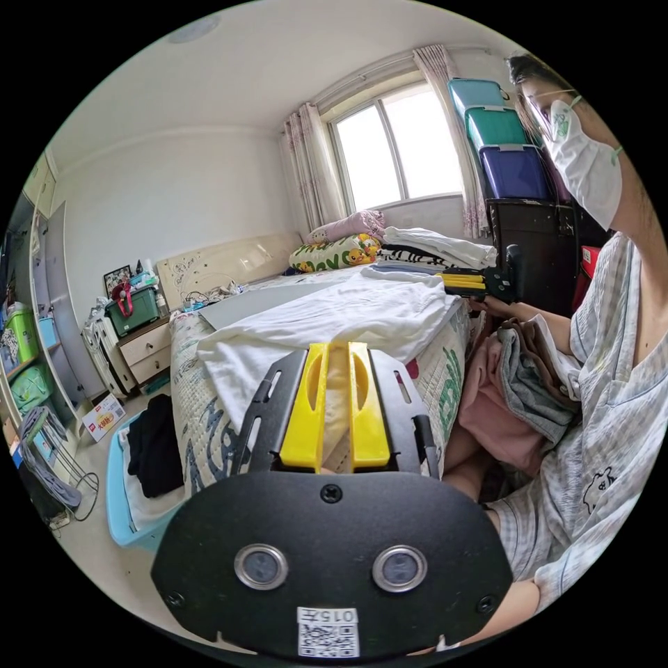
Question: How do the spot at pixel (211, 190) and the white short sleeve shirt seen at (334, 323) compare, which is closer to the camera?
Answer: The white short sleeve shirt seen at (334, 323).

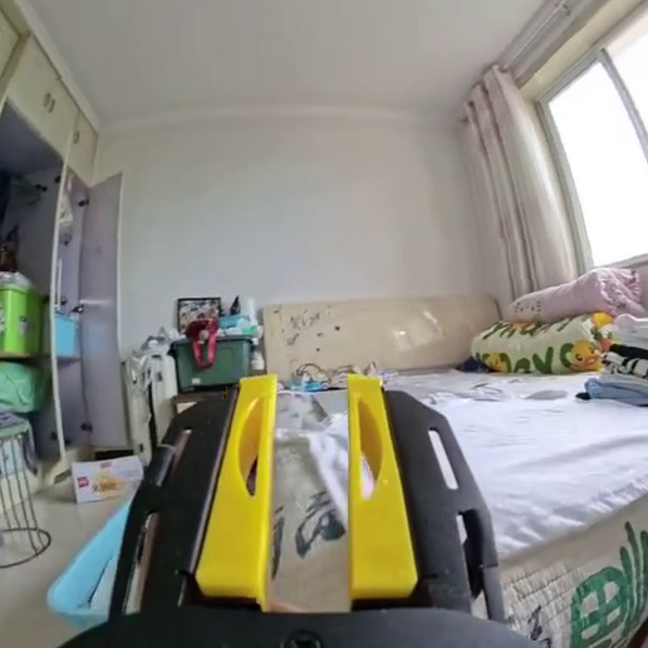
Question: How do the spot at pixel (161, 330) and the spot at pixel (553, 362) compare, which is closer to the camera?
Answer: The spot at pixel (553, 362).

